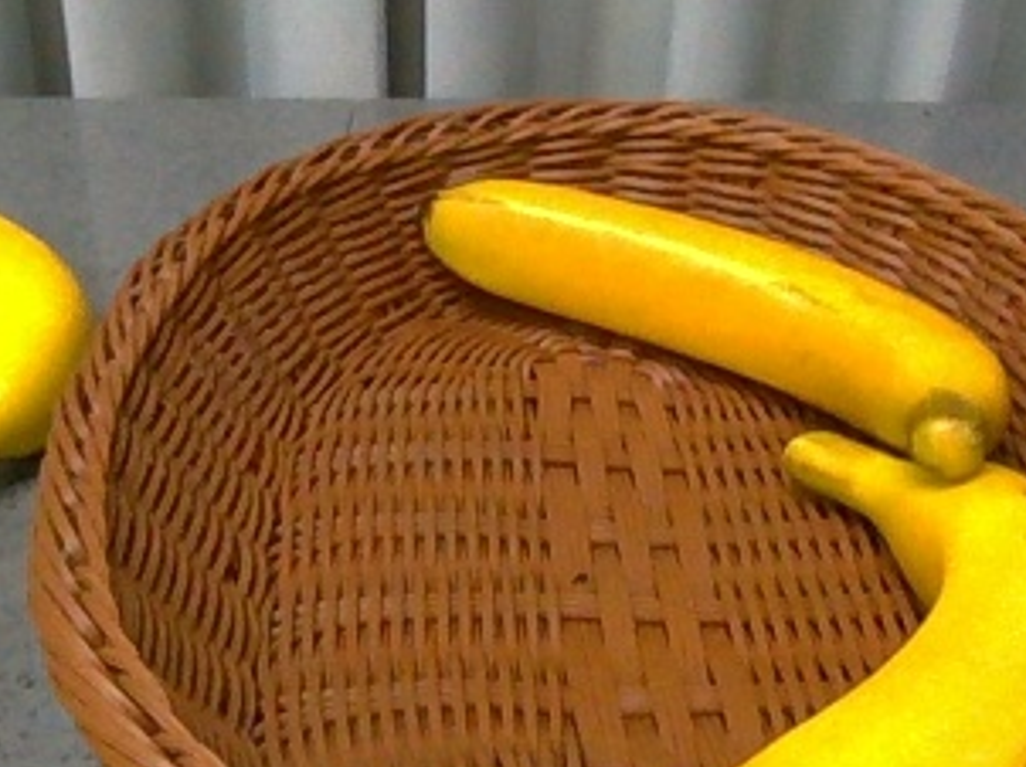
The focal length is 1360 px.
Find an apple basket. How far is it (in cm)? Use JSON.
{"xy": [429, 578], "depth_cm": 32.8}
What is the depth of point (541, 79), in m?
0.680
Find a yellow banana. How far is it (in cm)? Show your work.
Pixel: (762, 307)
Edge pixels: (700, 358), (750, 235)
Size in the image = sqrt((750 - 700)**2 + (358 - 235)**2) = 133 px
Physical size ~ 3.8 cm
Depth = focal length * physical size / size in the image = 1360 * 3.8 / 133 = 38.9 cm
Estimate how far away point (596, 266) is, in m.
0.403
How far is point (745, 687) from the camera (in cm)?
29.7
